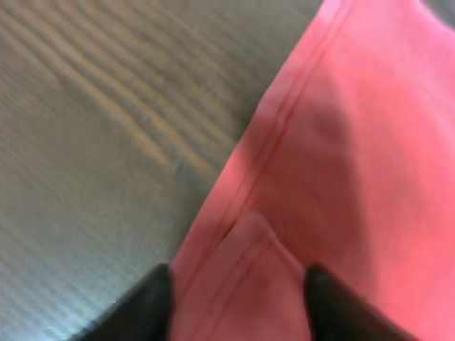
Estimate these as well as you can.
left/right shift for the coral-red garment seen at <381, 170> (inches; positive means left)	-3.5
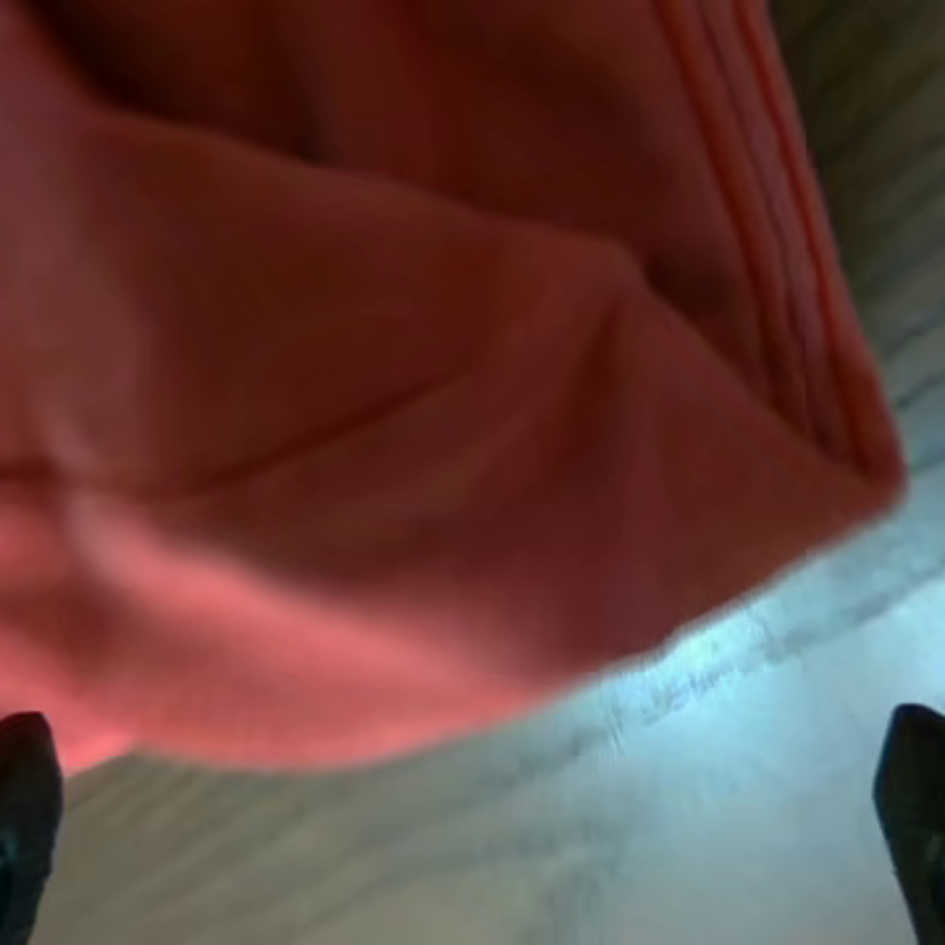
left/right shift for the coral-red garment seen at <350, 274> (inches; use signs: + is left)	0.5
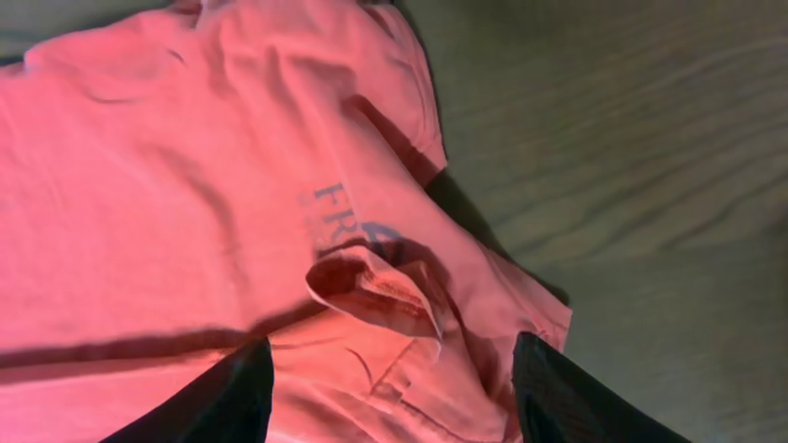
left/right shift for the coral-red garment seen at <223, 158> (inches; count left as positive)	4.7
